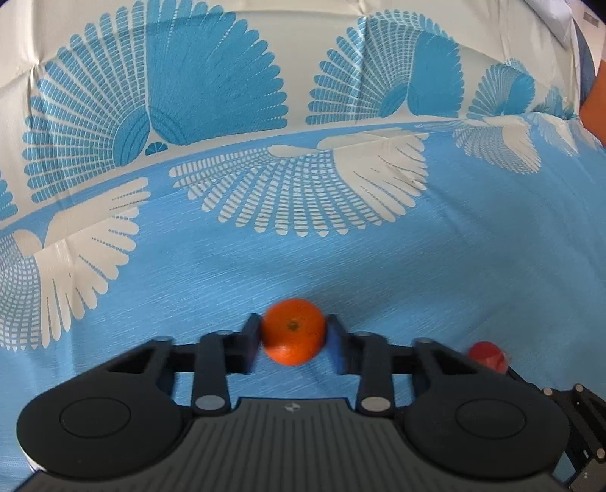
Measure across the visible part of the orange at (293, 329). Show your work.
Physical size ≈ 3.5 cm
Opposite edges: (293, 298), (293, 365)
Size in pixels = 365 - 298 = 67 px
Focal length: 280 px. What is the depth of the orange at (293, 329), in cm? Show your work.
Depth = focal length * physical size / size in pixels = 280 * 3.5 / 67 = 14.6 cm
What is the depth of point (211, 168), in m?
0.245
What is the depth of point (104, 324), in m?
0.162
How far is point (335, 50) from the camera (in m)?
0.236
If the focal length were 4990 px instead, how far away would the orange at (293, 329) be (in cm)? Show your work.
Depth = focal length * physical size / size in pixels = 4990 * 3.5 / 67 = 260.7 cm
